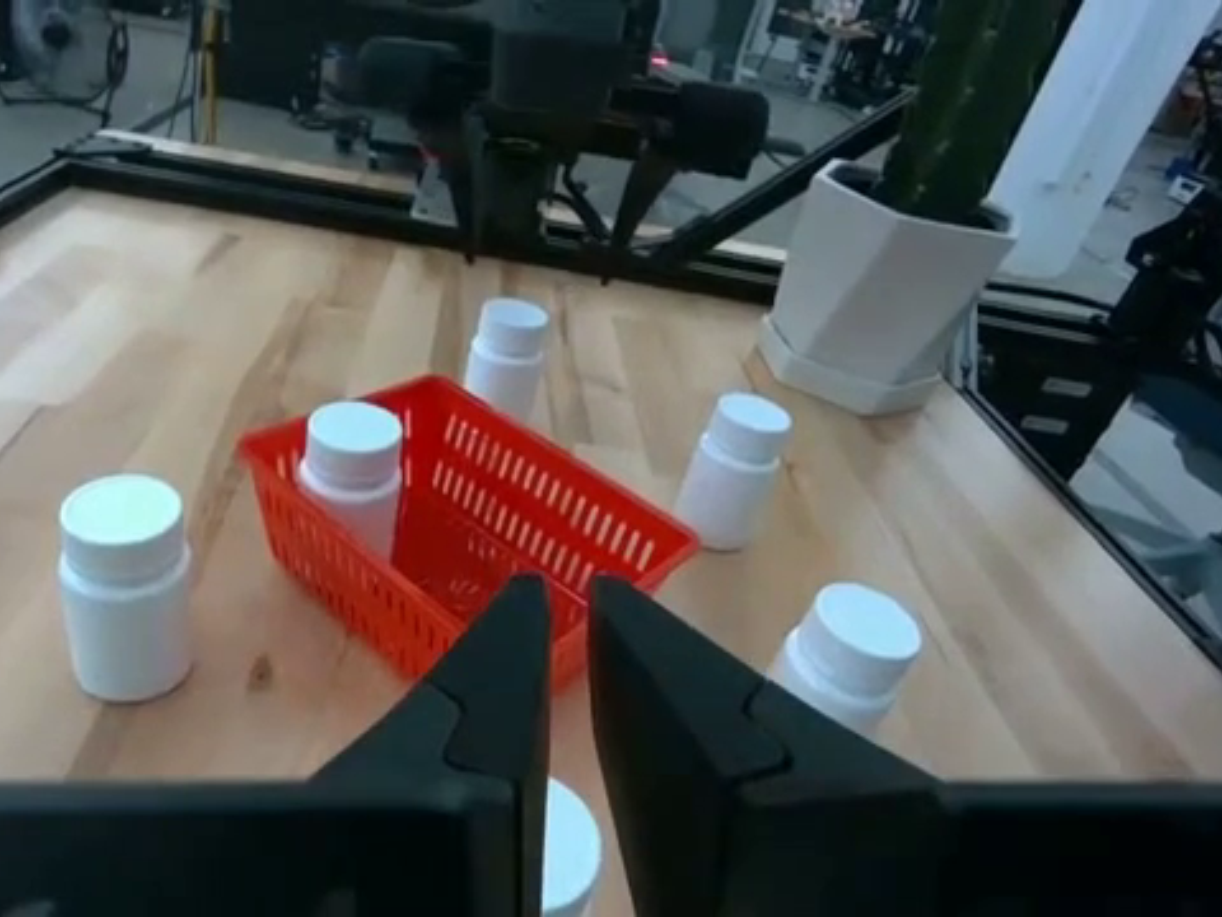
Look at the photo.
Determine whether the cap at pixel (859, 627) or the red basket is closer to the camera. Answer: the cap
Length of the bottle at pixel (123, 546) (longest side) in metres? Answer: 0.077 metres
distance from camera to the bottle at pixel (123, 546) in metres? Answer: 0.243 metres
